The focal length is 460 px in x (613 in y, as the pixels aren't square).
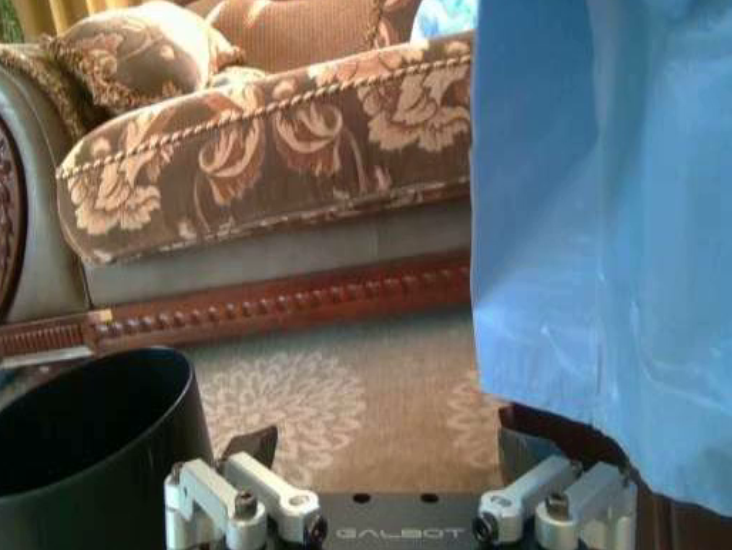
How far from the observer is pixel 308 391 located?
0.966 metres

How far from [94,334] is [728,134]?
1.158 metres

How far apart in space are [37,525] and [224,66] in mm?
1420

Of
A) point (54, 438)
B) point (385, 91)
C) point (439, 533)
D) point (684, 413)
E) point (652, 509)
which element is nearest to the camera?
point (439, 533)

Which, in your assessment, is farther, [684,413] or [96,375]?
[96,375]

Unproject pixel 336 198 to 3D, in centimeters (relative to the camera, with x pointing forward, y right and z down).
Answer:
(87.4, -5.6, -10.7)

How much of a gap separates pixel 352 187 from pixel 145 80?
54.4 cm

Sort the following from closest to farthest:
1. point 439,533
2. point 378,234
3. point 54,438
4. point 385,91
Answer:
point 439,533 → point 54,438 → point 385,91 → point 378,234

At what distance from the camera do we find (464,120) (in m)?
0.835

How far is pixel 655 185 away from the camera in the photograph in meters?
0.224

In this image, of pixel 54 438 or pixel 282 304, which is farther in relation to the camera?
pixel 282 304

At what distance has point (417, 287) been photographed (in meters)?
0.984

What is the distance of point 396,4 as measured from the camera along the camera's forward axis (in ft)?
4.592

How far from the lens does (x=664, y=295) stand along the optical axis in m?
0.230

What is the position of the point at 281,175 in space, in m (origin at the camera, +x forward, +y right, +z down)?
(0.875, -0.161, -0.140)

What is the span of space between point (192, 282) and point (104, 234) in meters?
0.189

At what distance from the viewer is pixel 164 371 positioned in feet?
1.803

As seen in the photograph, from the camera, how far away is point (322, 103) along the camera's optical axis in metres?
0.859

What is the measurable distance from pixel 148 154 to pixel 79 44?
0.324 m

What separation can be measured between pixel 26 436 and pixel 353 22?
145.0 cm

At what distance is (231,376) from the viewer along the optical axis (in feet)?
3.478

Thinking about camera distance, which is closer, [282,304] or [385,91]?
[385,91]

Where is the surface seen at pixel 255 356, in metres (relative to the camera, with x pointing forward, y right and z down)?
(1.119, -0.269, 0.150)
